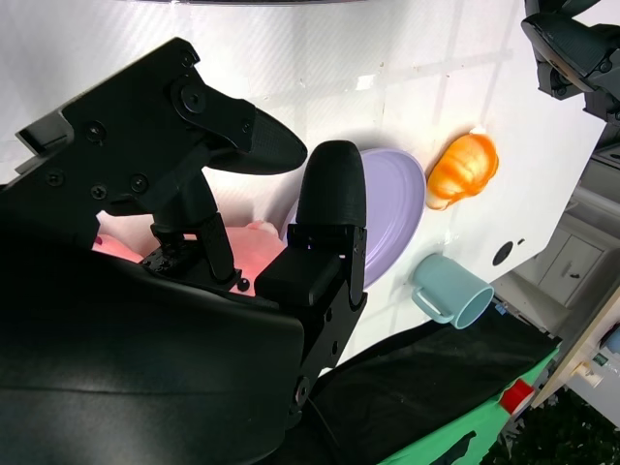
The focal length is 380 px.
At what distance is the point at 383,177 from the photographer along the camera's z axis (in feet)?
1.334

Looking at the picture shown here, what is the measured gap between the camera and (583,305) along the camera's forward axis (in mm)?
1876

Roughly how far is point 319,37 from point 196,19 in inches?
3.86

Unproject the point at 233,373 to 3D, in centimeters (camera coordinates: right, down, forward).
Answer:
(-1.4, 2.5, 6.9)

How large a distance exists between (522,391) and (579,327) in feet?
3.725

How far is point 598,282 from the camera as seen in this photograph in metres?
1.834

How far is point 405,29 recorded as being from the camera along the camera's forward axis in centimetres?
34.1

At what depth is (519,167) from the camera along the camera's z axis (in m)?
0.601

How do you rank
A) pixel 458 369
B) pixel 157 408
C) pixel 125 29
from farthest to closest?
pixel 458 369, pixel 125 29, pixel 157 408

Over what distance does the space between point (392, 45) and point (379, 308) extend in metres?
0.364

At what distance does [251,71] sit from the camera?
0.920 feet

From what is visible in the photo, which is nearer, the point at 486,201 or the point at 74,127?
the point at 74,127

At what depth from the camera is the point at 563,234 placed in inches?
77.25

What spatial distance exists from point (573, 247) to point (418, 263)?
1.787 metres

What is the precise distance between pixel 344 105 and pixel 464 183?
0.185 metres

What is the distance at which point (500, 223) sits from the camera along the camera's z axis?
66.7 centimetres

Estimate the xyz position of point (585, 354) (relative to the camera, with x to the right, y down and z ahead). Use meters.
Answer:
(1.351, 0.588, 1.867)

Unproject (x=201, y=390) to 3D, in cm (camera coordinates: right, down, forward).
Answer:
(-1.9, 2.6, 6.4)

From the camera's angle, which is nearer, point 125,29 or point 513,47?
point 125,29

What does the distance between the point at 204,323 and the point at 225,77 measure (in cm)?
24.7

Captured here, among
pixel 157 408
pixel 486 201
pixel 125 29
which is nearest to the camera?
pixel 157 408

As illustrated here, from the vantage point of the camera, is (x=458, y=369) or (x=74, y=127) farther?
(x=458, y=369)

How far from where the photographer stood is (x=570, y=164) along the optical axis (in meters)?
0.711
